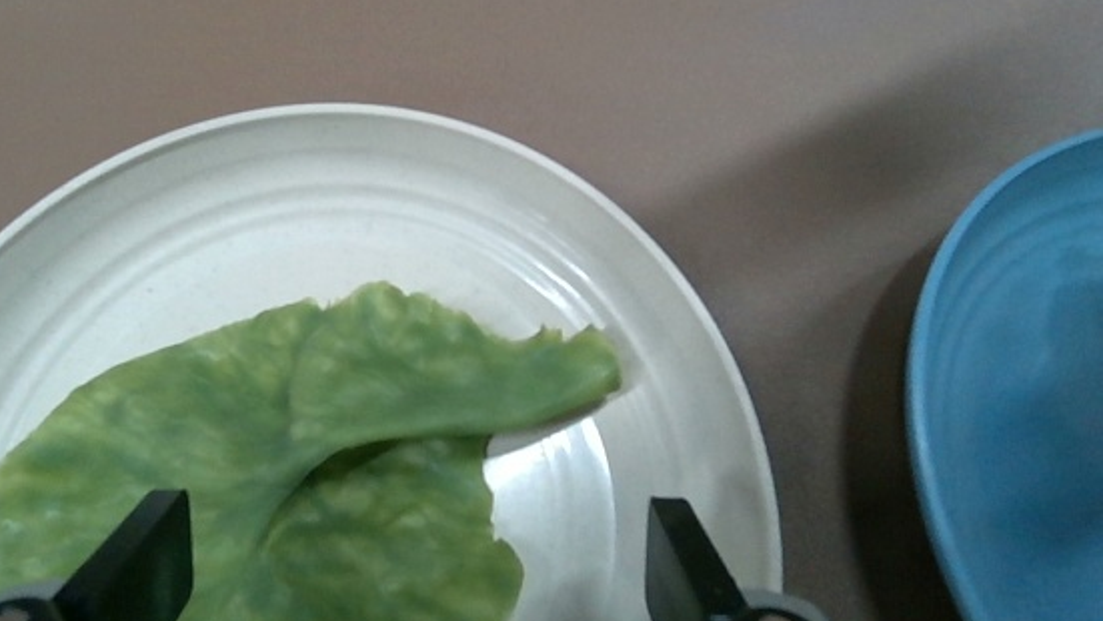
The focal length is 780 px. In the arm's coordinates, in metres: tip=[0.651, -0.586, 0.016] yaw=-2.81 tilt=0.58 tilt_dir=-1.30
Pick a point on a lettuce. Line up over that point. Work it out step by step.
Lettuce: pixel (303, 495)
Where the gripper would land: (421, 540)
Error right in the image ≈ -0.026 m
Error up in the image ≈ 0.009 m
Image right, in the arm's axes = (cos(yaw), sin(yaw)) = (cos(-2.81), sin(-2.81)) = (-0.946, -0.326)
Image up, in the arm's axes = (-sin(yaw), cos(yaw)) = (0.326, -0.946)
Move = error right × image right + error up × image up = -0.026 × (-0.946, -0.326) + 0.009 × (0.326, -0.946) = (0.028, 0.000) m
New position = tip + move = (0.651, -0.586) + (0.028, 0.000) = (0.679, -0.586) m
Length of the move = √(0.028² + 0.000²) = 0.028 m
Lined up to begin with (within 0.02 m)? 0.028 ≥ 0.02, so no
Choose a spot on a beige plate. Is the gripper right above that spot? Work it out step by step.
Beige plate: pixel (323, 183)
Where the gripper would land: (421, 540)
Error right in the image ≈ -0.028 m
Error up in the image ≈ 0.092 m
Image right, in the arm's axes = (cos(yaw), sin(yaw)) = (cos(-2.81), sin(-2.81)) = (-0.946, -0.326)
Image up, in the arm's axes = (-sin(yaw), cos(yaw)) = (0.326, -0.946)
Move = error right × image right + error up × image up = -0.028 × (-0.946, -0.326) + 0.092 × (0.326, -0.946) = (0.056, -0.078) m
New position = tip + move = (0.651, -0.586) + (0.056, -0.078) = (0.707, -0.664) m
Length of the move = √(0.056² + (-0.078)²) = 0.096 m
Lined up (within 0.02 m)? 0.096 ≥ 0.02, so no
